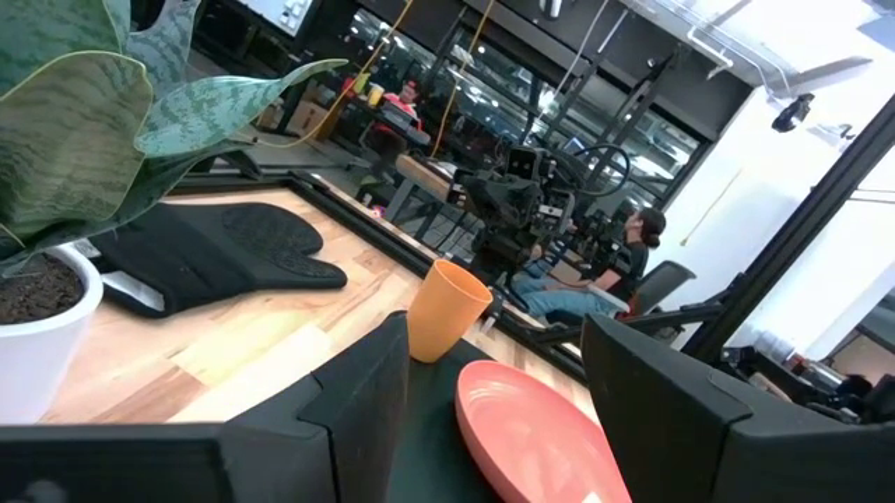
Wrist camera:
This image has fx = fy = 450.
Question: From the wrist camera view, how far is the small orange-yellow cup at <452, 299> from the fingertips in centimeters?
Answer: 38.2 cm

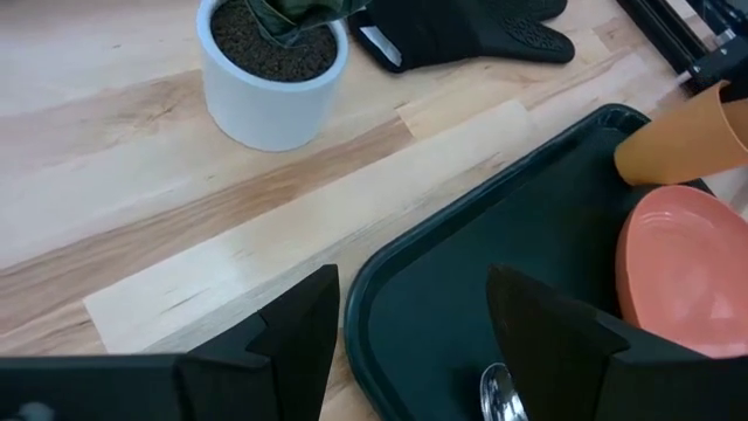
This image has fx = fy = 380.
Question: From the wrist camera view, how far is the small orange-yellow cup from the fingertips in centimeters?
Answer: 38.5 cm

